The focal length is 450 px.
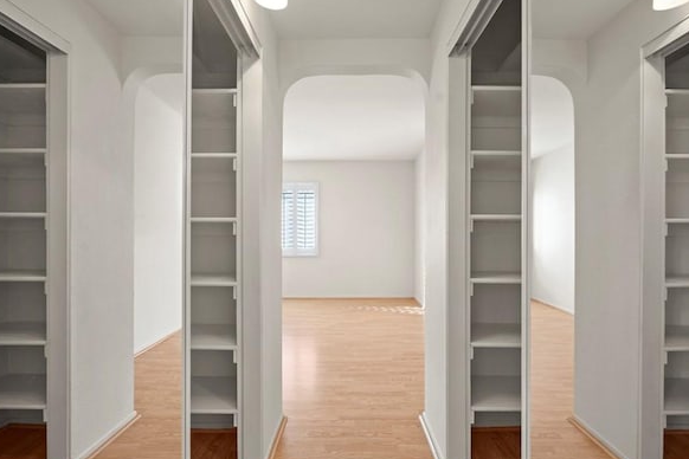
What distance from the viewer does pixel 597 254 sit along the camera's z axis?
832 mm

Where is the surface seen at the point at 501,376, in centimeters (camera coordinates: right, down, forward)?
(71, 67, 202)

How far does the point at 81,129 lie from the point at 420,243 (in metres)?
8.09

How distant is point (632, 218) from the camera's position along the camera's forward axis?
2.29 ft

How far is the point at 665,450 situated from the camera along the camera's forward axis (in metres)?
0.60

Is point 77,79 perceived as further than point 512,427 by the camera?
No

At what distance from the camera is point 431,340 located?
273cm

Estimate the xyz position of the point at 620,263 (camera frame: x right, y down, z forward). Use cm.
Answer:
(46, 6, 74)

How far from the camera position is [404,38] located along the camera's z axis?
2776mm

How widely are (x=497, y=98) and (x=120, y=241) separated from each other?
1.67 metres

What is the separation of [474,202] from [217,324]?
4.28 feet

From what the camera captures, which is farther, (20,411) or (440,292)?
(440,292)

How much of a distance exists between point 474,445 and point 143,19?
222cm

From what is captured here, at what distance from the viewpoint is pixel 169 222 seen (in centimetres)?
114

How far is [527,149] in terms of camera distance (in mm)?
1358

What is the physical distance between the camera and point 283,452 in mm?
2493

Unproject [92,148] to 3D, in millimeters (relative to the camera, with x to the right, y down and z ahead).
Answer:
(-380, -122, 676)

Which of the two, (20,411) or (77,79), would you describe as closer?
(20,411)

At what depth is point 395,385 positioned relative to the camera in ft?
11.8

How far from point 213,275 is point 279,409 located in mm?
1502

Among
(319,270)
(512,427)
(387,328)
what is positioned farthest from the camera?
(319,270)

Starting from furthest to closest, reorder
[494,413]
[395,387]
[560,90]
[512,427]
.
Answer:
[395,387] > [494,413] > [512,427] > [560,90]

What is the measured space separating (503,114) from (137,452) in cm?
180
